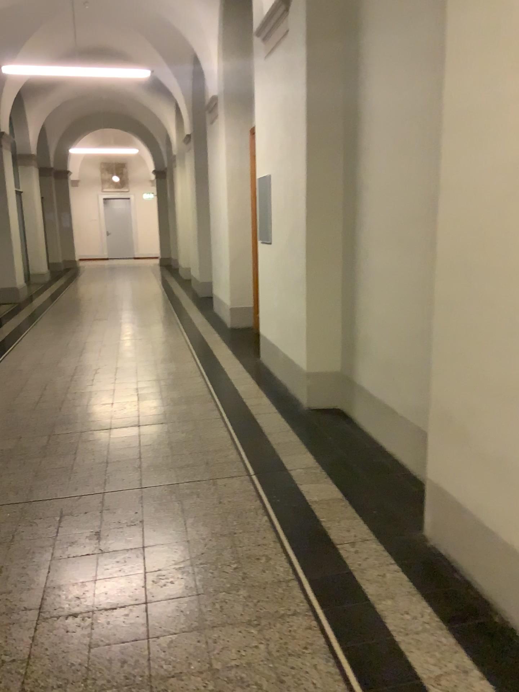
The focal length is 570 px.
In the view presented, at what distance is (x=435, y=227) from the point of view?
2.37m

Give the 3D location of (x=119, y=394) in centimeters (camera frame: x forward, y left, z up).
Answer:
(477, 116, -47)

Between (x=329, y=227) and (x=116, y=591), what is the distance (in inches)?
110

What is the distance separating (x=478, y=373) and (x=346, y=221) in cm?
228

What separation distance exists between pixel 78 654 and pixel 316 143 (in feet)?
11.0

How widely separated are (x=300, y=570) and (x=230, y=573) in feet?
0.96

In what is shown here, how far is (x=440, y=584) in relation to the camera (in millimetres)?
2287

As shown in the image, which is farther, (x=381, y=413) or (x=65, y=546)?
(x=381, y=413)

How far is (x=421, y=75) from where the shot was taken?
2908 millimetres

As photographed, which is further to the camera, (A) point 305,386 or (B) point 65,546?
(A) point 305,386

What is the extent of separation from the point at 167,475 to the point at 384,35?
2.84 meters

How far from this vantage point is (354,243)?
4129 millimetres

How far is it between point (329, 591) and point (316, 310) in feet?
7.68

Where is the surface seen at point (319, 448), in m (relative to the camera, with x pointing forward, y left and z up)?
(3.64, -0.38, -0.70)

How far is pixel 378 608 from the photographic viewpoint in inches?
84.6

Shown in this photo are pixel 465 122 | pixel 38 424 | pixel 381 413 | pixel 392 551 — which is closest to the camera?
pixel 465 122

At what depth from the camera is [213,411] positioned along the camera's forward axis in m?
4.34

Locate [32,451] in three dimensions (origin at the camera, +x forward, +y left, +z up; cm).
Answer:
(370, 145, -73)

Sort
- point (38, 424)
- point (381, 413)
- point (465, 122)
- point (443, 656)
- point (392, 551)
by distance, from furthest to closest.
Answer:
1. point (38, 424)
2. point (381, 413)
3. point (392, 551)
4. point (465, 122)
5. point (443, 656)

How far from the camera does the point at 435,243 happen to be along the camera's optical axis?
2.35 metres

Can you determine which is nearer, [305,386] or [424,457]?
[424,457]

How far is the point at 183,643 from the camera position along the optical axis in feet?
6.57

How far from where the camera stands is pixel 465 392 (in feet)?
7.43
